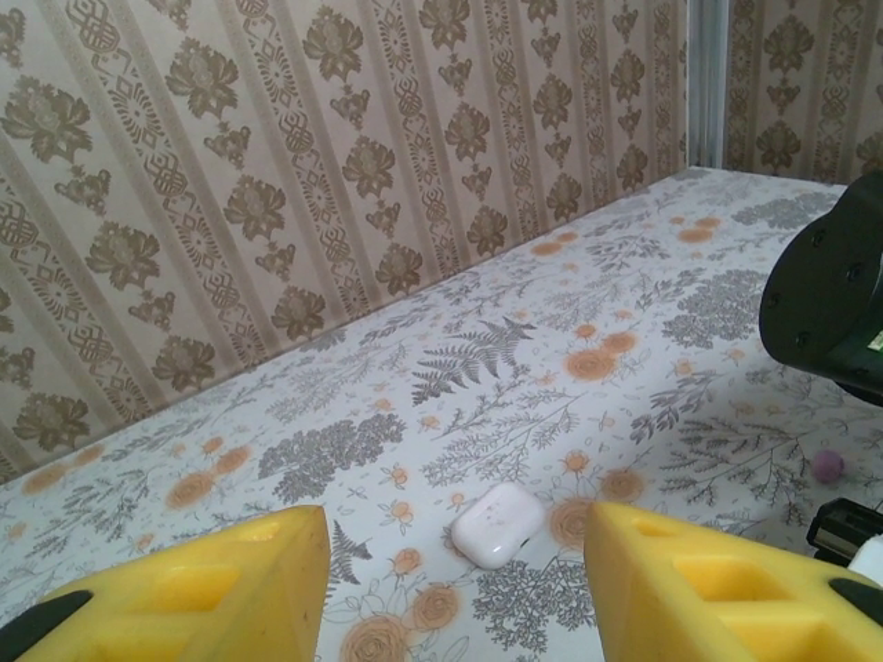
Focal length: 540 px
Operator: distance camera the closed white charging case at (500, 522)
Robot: 33.9 cm.
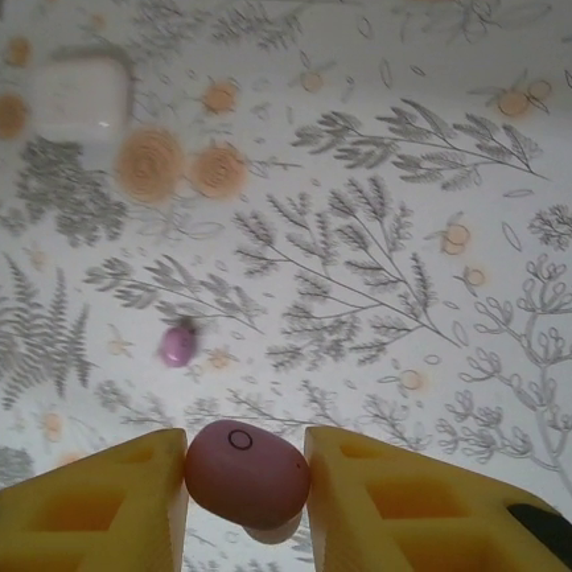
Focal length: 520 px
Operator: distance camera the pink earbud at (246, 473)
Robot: 8.3 cm.
